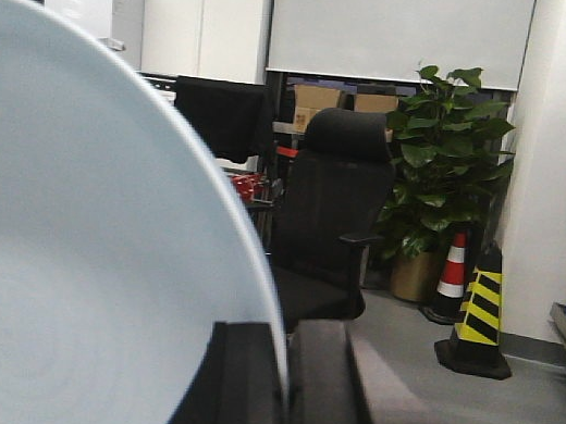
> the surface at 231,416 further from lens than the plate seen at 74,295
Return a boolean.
false
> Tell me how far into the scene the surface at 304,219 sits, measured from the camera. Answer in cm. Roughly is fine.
220 cm
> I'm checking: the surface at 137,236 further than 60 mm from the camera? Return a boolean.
true
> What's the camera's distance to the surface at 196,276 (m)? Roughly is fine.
0.13 m
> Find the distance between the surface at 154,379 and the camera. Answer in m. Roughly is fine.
0.14 m
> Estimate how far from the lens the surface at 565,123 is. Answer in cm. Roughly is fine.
261 cm
